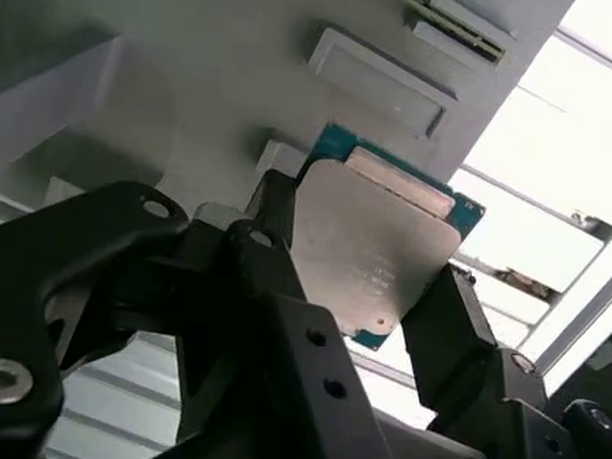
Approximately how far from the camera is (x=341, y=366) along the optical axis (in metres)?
0.08

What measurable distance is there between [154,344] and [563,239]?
21.3 cm

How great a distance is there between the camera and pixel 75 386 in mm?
327

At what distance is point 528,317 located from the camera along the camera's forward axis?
0.28 metres

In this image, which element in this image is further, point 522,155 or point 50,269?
point 522,155

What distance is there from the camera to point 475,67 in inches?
7.99

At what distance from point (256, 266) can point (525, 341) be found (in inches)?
8.95

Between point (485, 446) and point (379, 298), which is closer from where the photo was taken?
point (485, 446)

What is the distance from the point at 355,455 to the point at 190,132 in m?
0.20

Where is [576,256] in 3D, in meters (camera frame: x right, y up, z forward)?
(0.126, -0.013, 0.264)

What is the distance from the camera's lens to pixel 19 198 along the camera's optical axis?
0.27m

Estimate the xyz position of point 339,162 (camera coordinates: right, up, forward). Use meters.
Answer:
(0.008, 0.016, 0.140)

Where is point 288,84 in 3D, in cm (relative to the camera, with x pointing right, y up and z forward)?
(-0.7, 5.7, 23.3)

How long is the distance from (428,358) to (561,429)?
0.05 metres

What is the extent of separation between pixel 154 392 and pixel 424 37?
23.9 cm

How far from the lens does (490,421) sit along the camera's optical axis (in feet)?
0.33

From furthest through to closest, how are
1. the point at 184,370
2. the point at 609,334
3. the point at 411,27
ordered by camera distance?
1. the point at 609,334
2. the point at 411,27
3. the point at 184,370

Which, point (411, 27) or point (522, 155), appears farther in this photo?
point (522, 155)

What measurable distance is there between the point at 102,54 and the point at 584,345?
25.8 centimetres

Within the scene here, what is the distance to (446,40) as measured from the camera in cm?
19.8

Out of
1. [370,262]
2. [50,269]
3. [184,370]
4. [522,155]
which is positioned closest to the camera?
[50,269]

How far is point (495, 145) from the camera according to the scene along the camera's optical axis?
243mm

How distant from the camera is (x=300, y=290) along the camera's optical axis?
102mm
